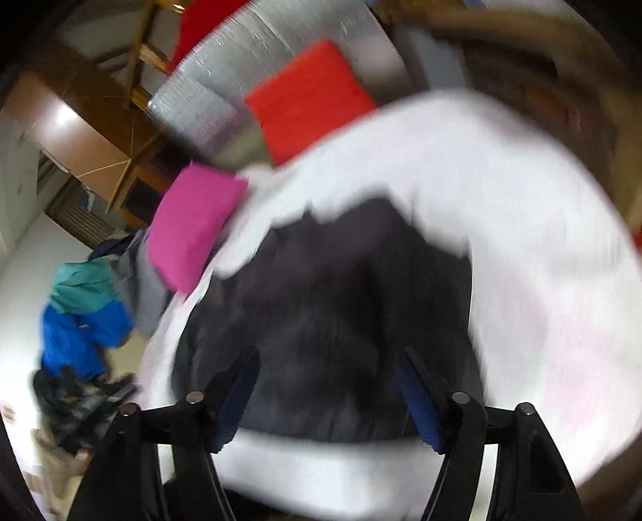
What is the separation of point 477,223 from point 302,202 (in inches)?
13.47

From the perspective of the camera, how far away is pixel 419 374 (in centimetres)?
9.0

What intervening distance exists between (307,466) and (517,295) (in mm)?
309

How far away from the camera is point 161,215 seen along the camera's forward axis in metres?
0.624

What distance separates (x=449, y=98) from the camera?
42.8 cm

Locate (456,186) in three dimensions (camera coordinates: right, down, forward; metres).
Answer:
(0.191, -0.135, 0.303)

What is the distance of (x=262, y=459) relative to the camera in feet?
0.875

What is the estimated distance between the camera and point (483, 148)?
0.998 feet

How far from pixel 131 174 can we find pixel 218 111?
0.471m

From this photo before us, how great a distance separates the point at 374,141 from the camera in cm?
47.5

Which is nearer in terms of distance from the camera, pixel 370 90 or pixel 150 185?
pixel 370 90

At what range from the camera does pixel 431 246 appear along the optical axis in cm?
27.3

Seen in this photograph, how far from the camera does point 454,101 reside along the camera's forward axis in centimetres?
41.0

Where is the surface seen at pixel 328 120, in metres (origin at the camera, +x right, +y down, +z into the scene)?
(0.009, -0.494, 0.644)

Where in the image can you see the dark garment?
[321, 305]

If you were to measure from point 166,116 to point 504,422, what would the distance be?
1.260m

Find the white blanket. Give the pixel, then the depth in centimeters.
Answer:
(522, 249), 21.4 centimeters

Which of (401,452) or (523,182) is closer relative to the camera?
(401,452)

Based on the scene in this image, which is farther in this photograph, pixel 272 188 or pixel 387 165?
pixel 272 188
